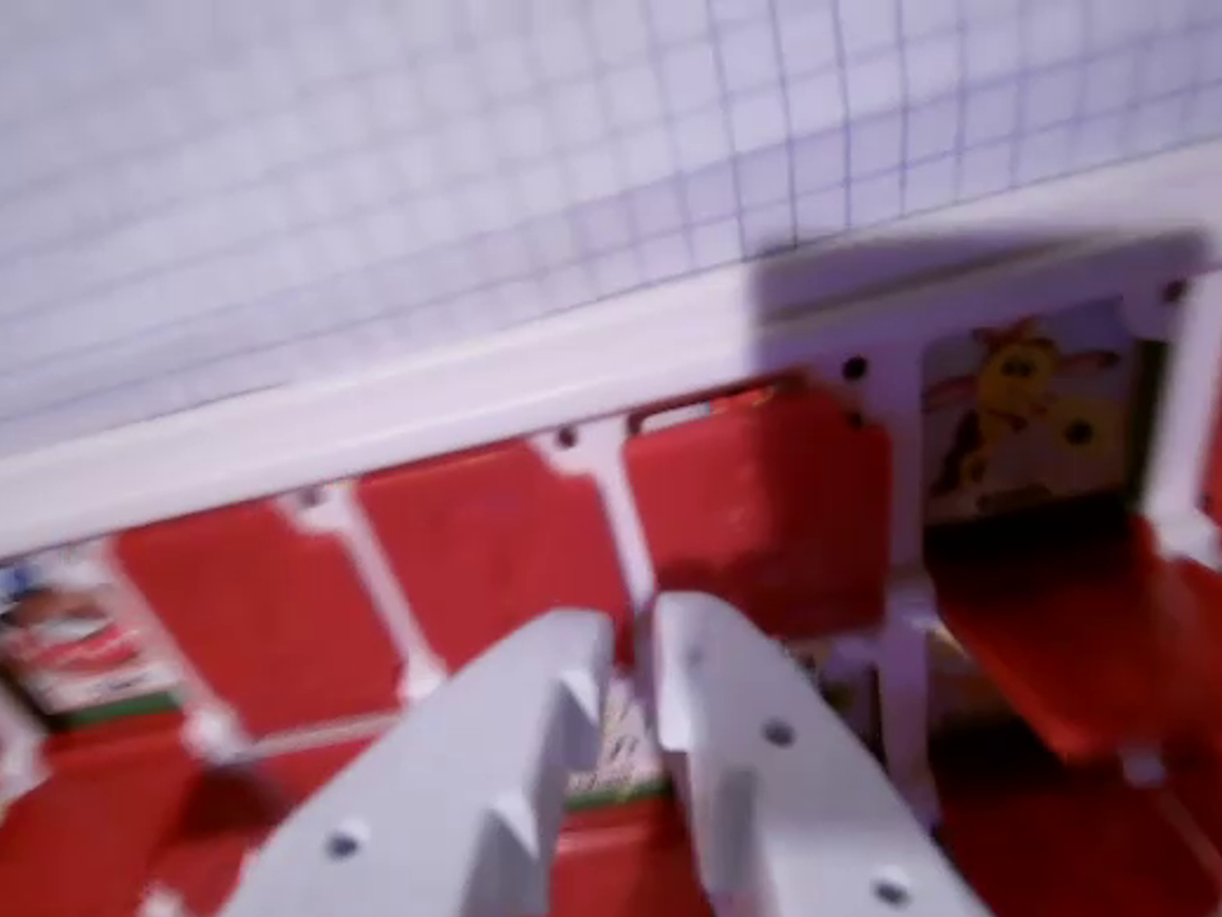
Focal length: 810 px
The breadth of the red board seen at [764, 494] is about 27 mm.
